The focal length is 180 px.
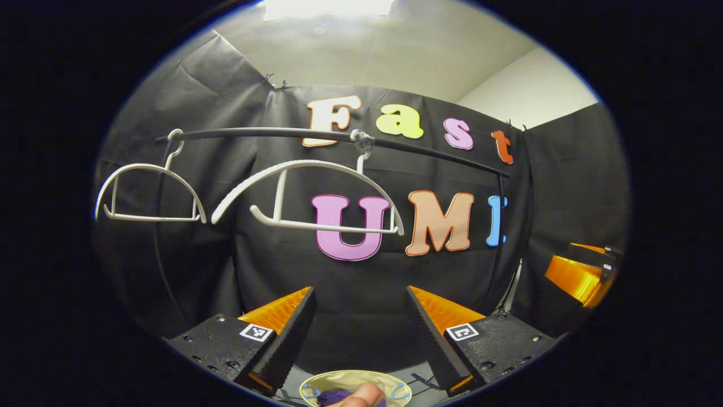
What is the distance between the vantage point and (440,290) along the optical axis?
64.3 centimetres

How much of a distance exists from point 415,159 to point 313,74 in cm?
195.2

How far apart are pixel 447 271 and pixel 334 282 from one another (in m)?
0.474

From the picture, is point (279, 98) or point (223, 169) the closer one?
point (223, 169)

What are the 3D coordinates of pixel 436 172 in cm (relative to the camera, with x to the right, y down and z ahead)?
(32.5, -16.8, 71.6)

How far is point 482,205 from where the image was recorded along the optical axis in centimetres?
71.1

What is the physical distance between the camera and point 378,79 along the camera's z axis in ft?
5.440

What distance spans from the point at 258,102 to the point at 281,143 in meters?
0.318

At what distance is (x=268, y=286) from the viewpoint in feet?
1.963

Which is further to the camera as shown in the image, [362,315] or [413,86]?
[413,86]

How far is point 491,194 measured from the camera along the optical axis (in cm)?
72.5

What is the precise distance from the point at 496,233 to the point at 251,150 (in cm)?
120.1

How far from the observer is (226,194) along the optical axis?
52.8 cm

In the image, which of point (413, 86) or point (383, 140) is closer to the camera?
point (383, 140)

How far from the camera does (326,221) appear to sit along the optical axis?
66.8 centimetres

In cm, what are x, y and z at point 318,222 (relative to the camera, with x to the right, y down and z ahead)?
(-16.0, 6.5, 66.5)

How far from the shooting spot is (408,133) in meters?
0.740

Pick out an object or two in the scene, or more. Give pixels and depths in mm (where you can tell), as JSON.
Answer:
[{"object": "black rail", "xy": [271, 133], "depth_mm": 240}, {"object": "cream laundry hamper", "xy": [353, 374]}]
